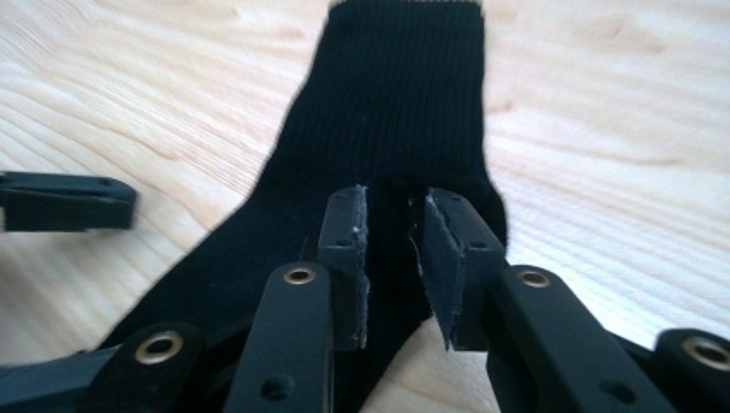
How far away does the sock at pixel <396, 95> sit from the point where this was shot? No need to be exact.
0.16 m
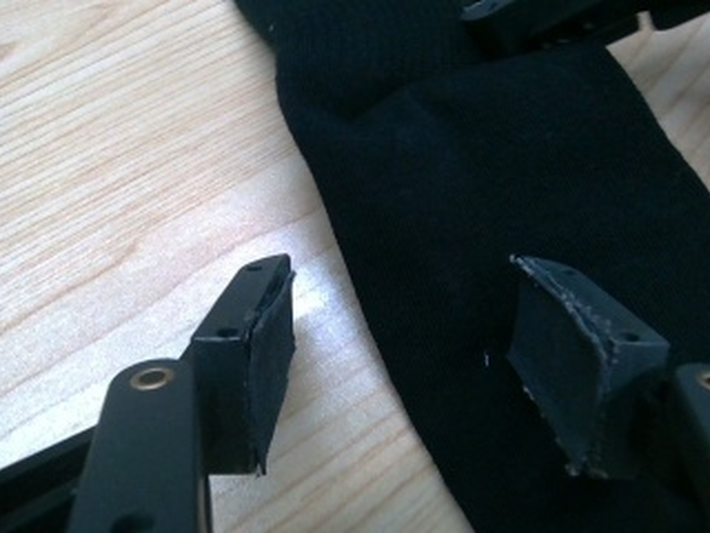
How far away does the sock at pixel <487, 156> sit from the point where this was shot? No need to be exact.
0.11 m
